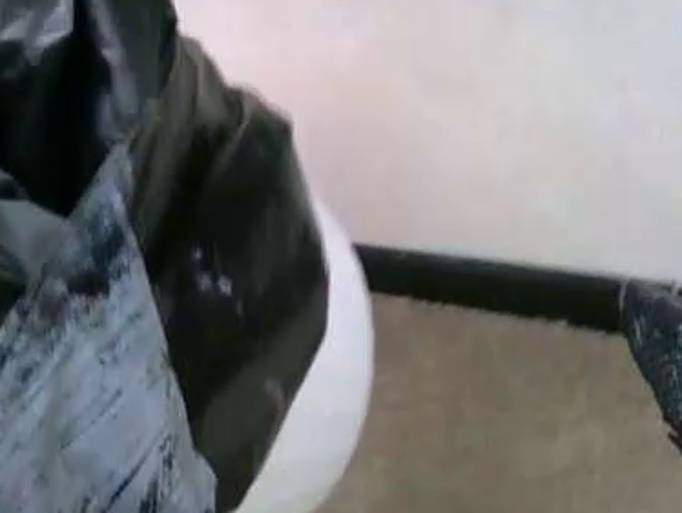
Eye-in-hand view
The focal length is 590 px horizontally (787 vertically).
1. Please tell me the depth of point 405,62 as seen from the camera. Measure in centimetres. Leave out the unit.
47.1
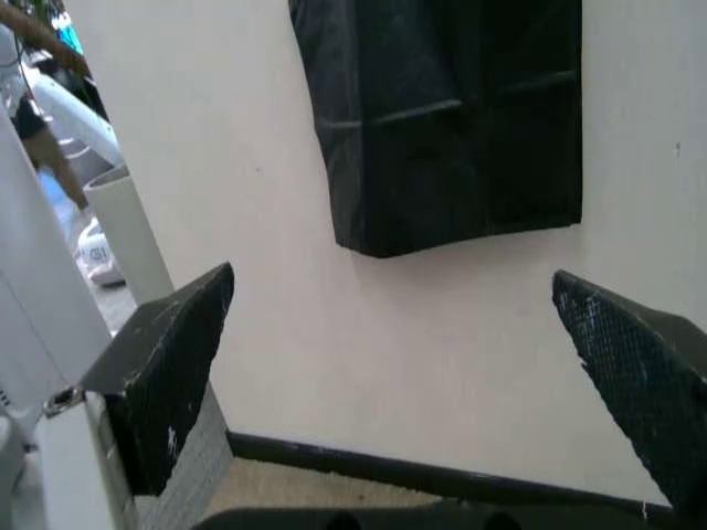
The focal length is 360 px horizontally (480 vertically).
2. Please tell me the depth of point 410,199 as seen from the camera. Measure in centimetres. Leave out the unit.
41.2
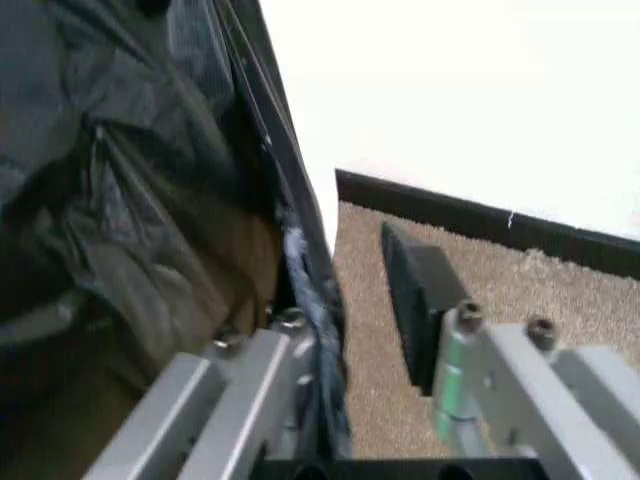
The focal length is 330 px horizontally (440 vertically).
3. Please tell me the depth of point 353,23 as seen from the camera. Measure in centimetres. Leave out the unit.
36.1
